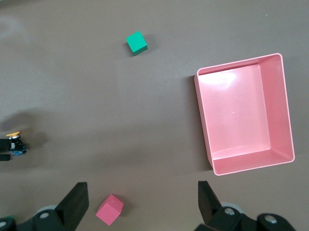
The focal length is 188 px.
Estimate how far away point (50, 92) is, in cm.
63.5
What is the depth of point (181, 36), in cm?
60.8
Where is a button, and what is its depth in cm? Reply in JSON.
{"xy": [17, 144], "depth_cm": 62.1}
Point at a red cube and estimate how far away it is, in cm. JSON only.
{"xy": [109, 210], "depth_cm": 61.6}
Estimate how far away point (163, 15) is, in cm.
60.2
